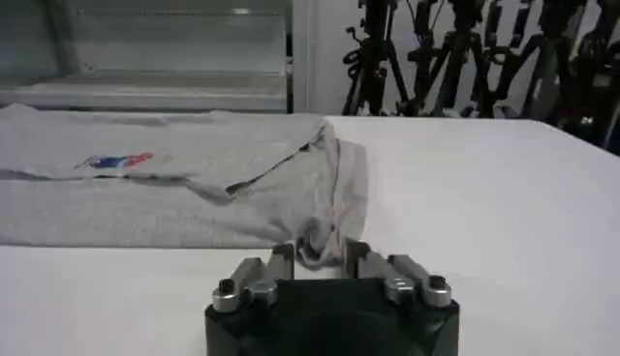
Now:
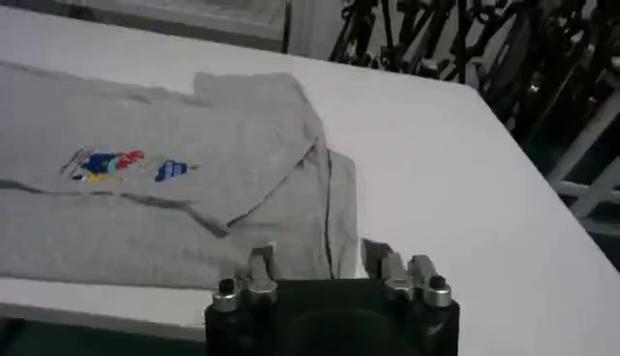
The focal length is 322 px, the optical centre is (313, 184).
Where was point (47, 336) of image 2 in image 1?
out of view
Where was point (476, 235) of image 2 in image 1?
out of view
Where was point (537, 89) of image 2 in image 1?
[591, 120]
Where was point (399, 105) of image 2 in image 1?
[459, 152]
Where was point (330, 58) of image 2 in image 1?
hidden
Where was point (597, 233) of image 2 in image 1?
out of view
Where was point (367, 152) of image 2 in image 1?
[447, 226]
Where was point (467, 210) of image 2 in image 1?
out of view
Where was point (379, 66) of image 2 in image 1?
hidden
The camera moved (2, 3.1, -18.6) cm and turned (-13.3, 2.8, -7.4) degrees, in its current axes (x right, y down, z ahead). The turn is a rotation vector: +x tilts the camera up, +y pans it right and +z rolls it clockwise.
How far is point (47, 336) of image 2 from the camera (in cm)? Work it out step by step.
In image 1: out of view, so can't triangulate
Depth by eye ≈ 84.6 cm
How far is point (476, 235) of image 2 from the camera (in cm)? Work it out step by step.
In image 1: out of view, so can't triangulate
Depth by eye ≈ 36.9 cm
